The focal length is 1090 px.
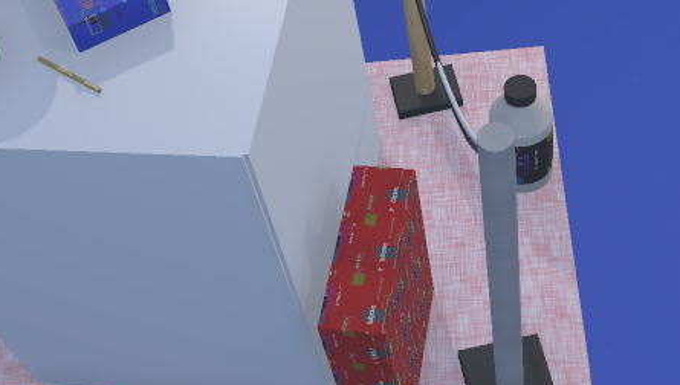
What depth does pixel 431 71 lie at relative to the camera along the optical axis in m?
1.16

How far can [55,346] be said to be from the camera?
0.98m

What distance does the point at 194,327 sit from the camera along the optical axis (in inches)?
35.57

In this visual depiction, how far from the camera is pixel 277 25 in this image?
0.76 m

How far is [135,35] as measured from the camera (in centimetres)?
77.3

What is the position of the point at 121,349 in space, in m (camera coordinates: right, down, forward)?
(-0.193, 0.138, 0.961)

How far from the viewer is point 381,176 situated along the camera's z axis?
2.940ft

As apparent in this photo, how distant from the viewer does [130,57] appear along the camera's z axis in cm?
76.1

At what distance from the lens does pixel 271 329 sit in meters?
0.88

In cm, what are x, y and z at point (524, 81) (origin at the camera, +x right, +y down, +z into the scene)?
(17.3, -10.4, 101.8)

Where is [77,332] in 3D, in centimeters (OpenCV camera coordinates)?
(-22.9, 12.2, 94.7)

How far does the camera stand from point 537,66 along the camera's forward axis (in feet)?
3.92
